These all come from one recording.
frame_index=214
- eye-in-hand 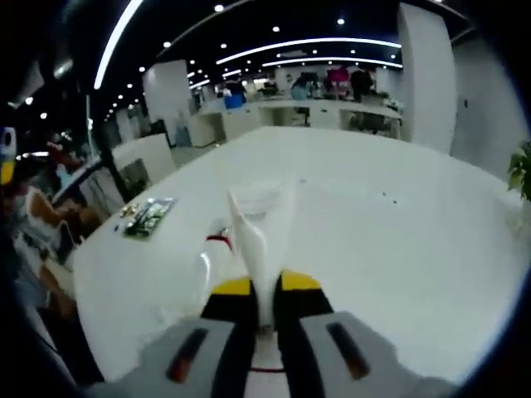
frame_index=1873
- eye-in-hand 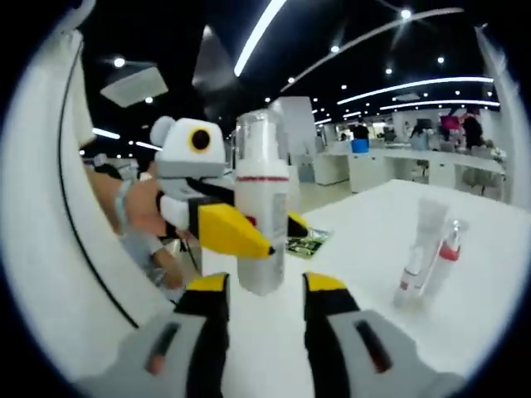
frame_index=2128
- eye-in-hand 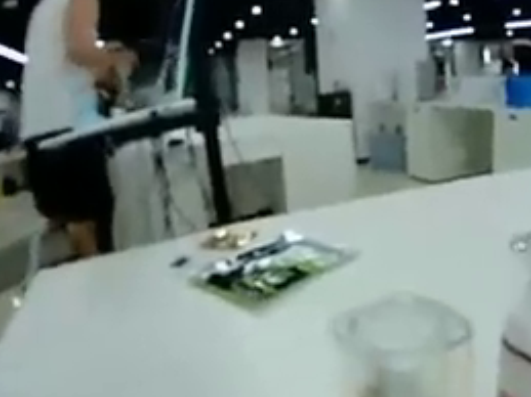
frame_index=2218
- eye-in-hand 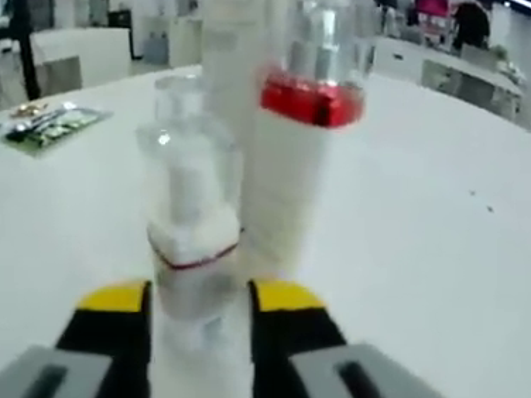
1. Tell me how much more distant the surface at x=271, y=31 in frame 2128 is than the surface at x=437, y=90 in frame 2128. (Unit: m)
approx. 1.73 metres
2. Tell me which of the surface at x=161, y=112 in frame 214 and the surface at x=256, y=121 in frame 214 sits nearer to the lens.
the surface at x=256, y=121 in frame 214
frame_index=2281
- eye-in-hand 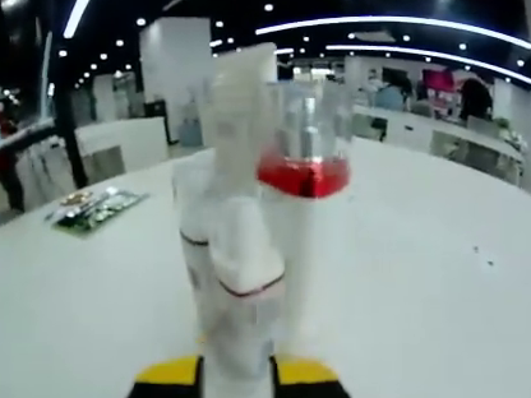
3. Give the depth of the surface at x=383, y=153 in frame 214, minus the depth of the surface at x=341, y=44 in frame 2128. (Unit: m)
-4.09 metres
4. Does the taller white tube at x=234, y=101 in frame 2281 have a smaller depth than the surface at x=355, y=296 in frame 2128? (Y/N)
Y
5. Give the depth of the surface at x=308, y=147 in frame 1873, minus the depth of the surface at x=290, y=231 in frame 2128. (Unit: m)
3.73 metres
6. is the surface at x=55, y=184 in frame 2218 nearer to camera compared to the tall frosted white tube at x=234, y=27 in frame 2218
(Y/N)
N
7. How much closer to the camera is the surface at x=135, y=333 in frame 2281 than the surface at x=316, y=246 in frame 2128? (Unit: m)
0.32 metres
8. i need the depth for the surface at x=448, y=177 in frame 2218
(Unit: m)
approx. 0.34 metres
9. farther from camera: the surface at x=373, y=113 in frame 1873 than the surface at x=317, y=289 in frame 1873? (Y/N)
Y
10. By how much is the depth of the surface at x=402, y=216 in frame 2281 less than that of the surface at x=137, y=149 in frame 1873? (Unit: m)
3.98 metres
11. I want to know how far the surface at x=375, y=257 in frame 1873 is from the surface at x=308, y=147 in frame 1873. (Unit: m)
approx. 4.28 metres
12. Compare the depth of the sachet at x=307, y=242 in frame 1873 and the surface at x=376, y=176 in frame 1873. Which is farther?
the surface at x=376, y=176 in frame 1873
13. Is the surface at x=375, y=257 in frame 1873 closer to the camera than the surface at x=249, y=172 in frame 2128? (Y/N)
Y
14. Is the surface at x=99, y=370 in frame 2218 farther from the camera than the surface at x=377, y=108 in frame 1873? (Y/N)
N
